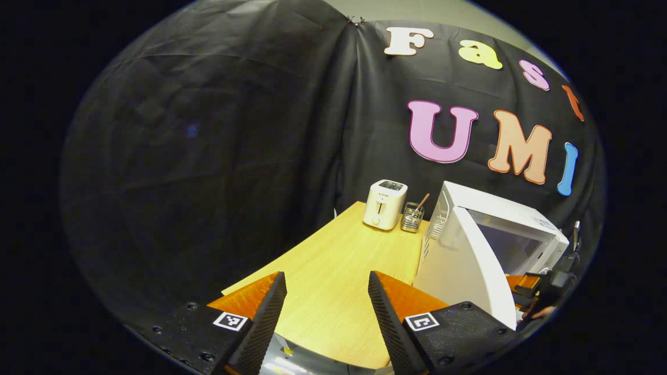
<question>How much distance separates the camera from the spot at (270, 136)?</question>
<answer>53.9 cm.</answer>
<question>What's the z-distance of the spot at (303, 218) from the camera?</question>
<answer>85.4 cm.</answer>
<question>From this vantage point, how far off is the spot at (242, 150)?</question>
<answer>46.1 cm.</answer>
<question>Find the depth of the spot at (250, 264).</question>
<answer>56.9 cm.</answer>
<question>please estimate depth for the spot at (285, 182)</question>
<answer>65.3 cm.</answer>
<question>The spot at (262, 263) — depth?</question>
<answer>62.5 cm.</answer>
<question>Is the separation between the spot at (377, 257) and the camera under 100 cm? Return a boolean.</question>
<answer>True</answer>
